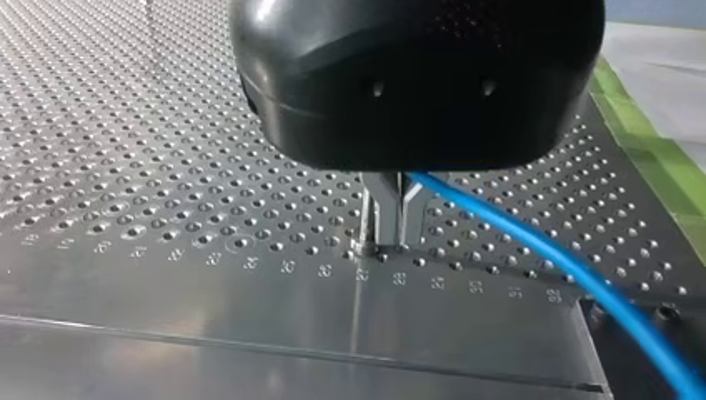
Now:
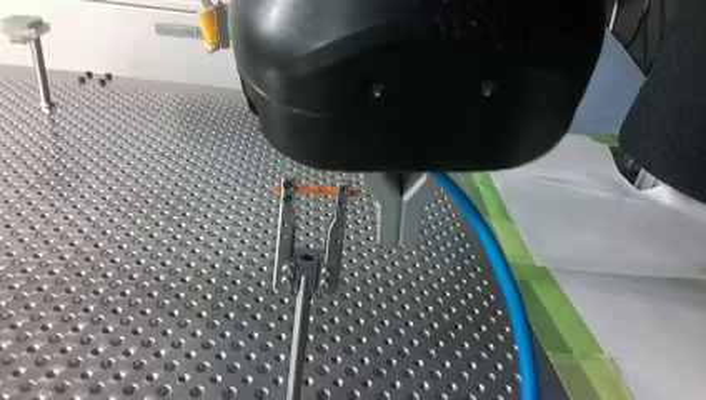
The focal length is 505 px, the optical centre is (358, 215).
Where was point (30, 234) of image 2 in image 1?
[120, 90]
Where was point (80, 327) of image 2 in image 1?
[162, 160]
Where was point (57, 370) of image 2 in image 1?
[137, 191]
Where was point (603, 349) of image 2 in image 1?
out of view
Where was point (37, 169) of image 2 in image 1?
[130, 43]
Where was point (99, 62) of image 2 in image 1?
out of view
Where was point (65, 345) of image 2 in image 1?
[147, 173]
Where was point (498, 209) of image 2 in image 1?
[615, 87]
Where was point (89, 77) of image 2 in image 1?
out of view
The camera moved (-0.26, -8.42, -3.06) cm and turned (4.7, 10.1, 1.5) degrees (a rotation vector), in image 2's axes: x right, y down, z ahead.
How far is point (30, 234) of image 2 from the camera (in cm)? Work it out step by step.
In image 1: (120, 90)
Lens distortion: small
Corrected for the turn = (120, 90) rotated by (-4.7, -10.1, -1.5) degrees = (2, 130)
Parallax in y = 130 − 234 = -104 px
Pixels from centre = 130 − 215 = -85 px
Depth = (focal length × move down − pixels from centre × move ahead) ÷ parallax = (505 × (-8.42) − (-85) × (-3.06)) ÷ (-104) = (-4252.1 − 260.1) ÷ (-104) = -4512.2 ÷ (-104) = 43.4 cm
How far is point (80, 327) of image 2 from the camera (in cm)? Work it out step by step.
In image 1: (162, 160)
Lens distortion: small
Corrected for the turn = (162, 160) rotated by (-4.7, -10.1, -1.5) degrees = (51, 205)
Parallax in y = 205 − 327 = -122 px
Pixels from centre = 205 − 215 = -10 px
Depth = (focal length × move down − pixels from centre × move ahead) ÷ parallax = (505 × (-8.42) − (-10) × (-3.06)) ÷ (-122) = (-4252.1 − 30.6) ÷ (-122) = -4282.7 ÷ (-122) = 35.1 cm
